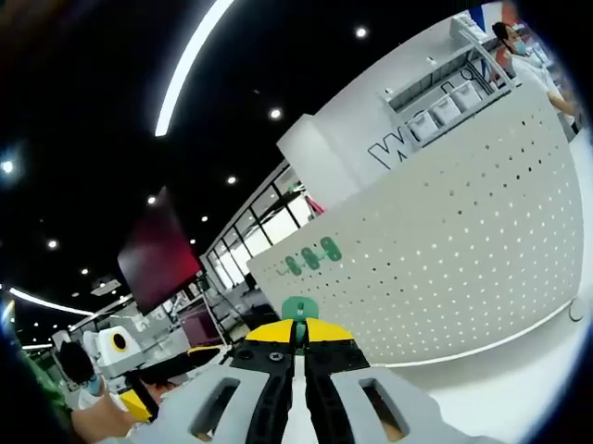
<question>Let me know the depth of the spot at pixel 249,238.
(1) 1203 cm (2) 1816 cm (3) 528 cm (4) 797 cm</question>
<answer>(3)</answer>
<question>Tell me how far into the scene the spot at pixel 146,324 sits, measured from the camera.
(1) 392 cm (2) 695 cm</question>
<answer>(1)</answer>
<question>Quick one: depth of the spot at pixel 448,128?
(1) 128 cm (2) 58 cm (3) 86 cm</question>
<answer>(1)</answer>
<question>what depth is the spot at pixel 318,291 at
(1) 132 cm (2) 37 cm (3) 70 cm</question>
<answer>(2)</answer>
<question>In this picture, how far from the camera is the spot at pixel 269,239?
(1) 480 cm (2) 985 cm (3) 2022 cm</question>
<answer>(1)</answer>
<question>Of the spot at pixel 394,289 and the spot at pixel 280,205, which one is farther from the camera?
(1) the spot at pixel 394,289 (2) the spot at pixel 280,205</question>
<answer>(2)</answer>
